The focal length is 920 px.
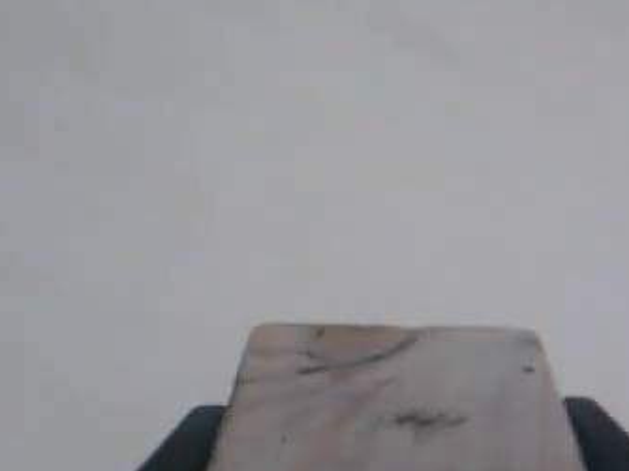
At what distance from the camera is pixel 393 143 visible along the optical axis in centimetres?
33.9

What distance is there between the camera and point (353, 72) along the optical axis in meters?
0.344

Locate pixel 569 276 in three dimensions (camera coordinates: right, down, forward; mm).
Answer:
(94, 15, 336)

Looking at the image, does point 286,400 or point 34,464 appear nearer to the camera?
point 286,400

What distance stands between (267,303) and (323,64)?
0.302 ft

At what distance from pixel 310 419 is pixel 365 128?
0.246m

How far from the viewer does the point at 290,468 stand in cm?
9.2

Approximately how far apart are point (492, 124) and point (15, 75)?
17.1 cm

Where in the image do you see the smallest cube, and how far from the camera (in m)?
(393, 449), 0.094 m

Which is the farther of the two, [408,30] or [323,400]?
[408,30]

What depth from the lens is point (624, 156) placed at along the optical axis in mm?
352

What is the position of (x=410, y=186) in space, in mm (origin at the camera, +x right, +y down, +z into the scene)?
(35, -18, 336)

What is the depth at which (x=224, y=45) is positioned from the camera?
1.110 feet

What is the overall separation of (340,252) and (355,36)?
0.277 feet

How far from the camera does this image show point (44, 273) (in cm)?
30.9

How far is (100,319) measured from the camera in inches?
12.12

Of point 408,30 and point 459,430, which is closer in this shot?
point 459,430

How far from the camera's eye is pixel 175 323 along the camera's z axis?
12.24 inches
